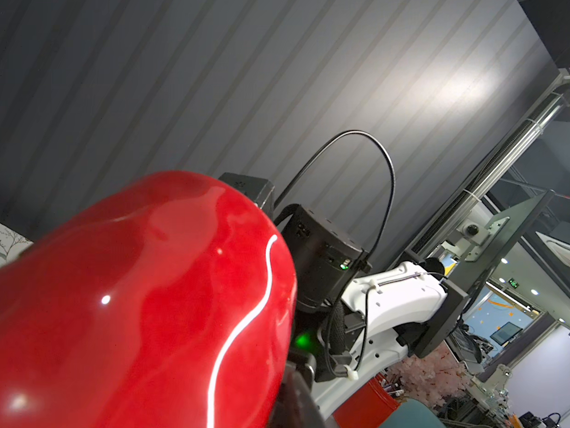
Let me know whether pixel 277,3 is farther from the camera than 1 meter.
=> No
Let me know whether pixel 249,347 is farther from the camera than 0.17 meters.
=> No
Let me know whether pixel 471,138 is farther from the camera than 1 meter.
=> No
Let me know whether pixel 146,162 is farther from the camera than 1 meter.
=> No
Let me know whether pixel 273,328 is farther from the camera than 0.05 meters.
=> Yes
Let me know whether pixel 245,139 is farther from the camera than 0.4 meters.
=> Yes
